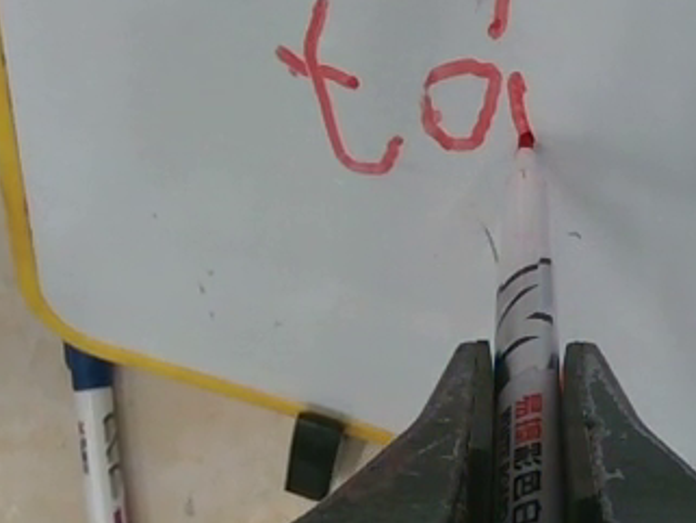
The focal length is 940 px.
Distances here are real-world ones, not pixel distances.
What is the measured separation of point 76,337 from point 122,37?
10.0cm

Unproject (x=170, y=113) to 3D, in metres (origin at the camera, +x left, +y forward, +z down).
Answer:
(0.036, 0.212, -0.031)

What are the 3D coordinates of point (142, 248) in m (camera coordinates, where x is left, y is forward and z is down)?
(0.048, 0.243, -0.003)

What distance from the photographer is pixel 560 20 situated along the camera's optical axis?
0.165 metres

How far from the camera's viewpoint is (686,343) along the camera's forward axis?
0.204 meters

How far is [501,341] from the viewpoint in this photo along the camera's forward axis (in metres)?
0.143

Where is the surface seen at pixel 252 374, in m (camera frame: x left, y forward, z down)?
(0.024, 0.262, 0.030)

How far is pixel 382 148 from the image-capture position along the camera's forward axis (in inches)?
7.83

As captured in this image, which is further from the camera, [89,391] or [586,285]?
[89,391]

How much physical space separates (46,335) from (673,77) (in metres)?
0.216

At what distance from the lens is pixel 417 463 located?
0.095m

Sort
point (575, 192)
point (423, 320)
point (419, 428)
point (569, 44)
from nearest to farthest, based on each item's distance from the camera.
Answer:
point (419, 428) → point (569, 44) → point (575, 192) → point (423, 320)

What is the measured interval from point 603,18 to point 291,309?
0.369 ft

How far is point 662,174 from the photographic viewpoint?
0.178m

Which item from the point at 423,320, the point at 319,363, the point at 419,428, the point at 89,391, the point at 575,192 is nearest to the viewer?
the point at 419,428

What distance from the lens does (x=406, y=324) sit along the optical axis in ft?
0.758

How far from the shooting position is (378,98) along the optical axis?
0.626ft

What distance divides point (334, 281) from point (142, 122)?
2.17 inches

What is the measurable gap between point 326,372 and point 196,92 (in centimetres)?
8.3

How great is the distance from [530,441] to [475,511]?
0.083 ft

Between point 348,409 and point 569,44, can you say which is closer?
point 569,44

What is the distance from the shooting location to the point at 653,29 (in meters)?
0.159

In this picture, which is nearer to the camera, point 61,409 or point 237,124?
point 237,124
